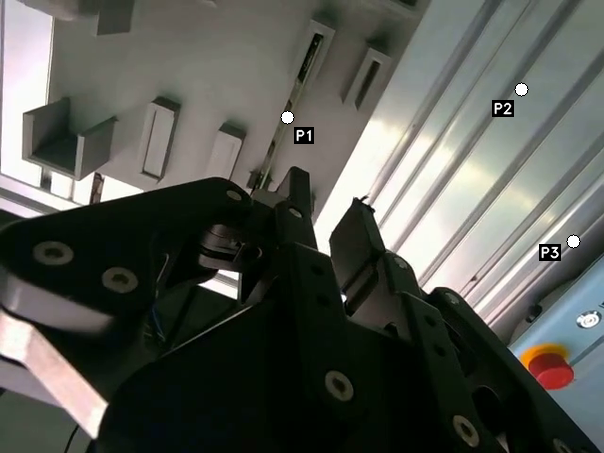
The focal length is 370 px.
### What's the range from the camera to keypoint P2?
Approximately 24.0 centimetres.

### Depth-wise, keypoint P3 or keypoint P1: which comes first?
Keypoint P1.

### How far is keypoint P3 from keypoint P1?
Approximately 24.6 centimetres.

